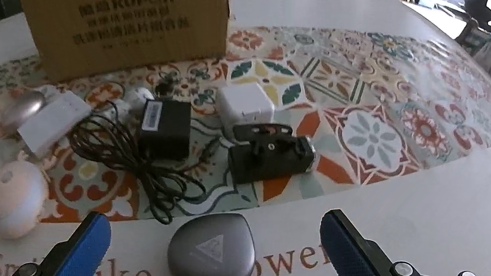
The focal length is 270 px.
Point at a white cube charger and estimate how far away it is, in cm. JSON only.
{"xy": [243, 103], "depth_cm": 22.7}
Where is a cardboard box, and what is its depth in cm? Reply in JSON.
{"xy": [107, 5], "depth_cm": 23.9}
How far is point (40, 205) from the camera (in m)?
0.174
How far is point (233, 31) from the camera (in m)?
0.378
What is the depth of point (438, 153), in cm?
22.6
